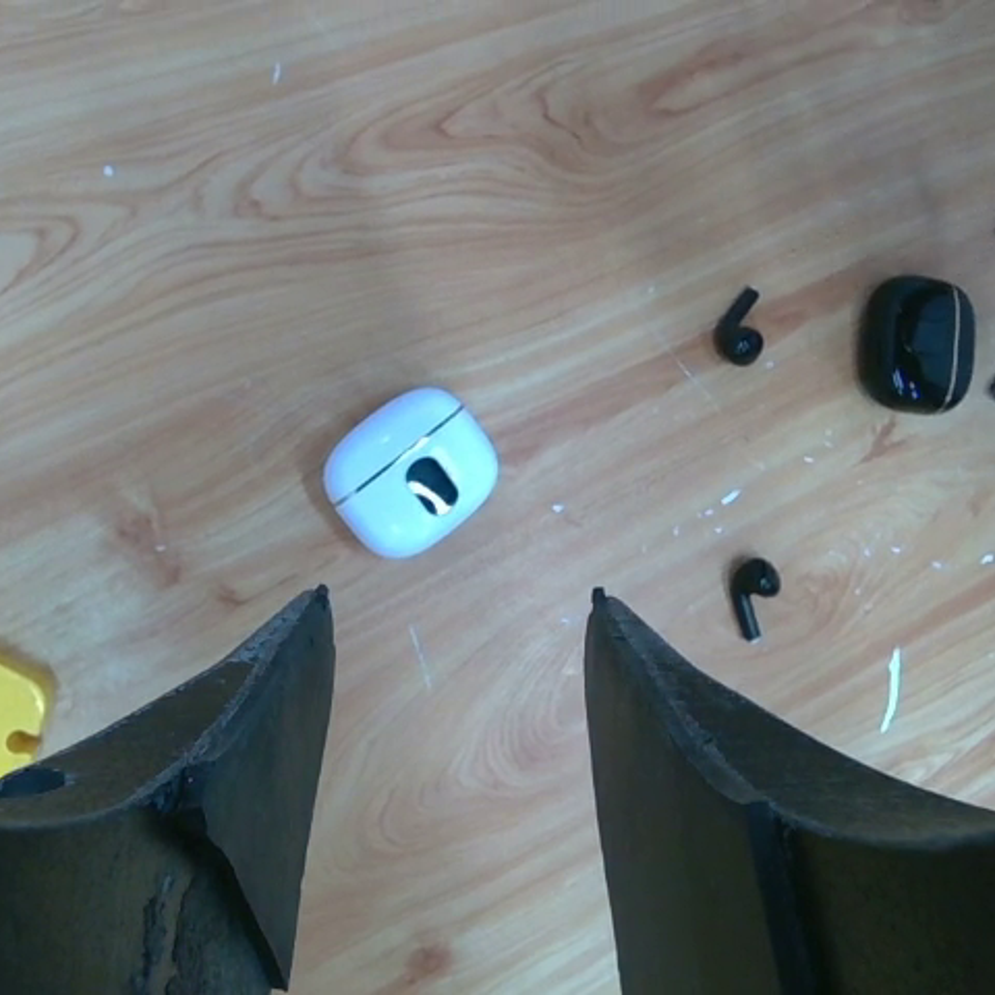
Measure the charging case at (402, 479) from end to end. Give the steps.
True span ≈ 5.2 cm
Edge pixels: (348, 523), (476, 421)
Span in pixels = √((476 - 348)² + (523 - 421)²) = 164 px
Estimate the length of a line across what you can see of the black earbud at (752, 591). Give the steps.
True span ≈ 2.6 cm
Edge pixels: (740, 624), (765, 560)
Span in pixels = √((765 - 740)² + (624 - 560)²) = 69 px
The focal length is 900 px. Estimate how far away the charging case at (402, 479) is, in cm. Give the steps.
Depth = focal length × true span / span in pixels = 900 × 5.2 / 164 = 28.5 cm
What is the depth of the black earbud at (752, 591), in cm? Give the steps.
Depth = focal length × true span / span in pixels = 900 × 2.6 / 69 = 33.9 cm
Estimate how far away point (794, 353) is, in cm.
35.1
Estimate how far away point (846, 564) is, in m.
0.355
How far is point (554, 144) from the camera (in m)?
0.324
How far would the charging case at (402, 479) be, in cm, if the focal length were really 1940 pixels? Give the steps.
Depth = focal length × true span / span in pixels = 1940 × 5.2 / 164 = 61.5 cm
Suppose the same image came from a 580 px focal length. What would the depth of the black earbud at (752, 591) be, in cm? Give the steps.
Depth = focal length × true span / span in pixels = 580 × 2.6 / 69 = 21.9 cm
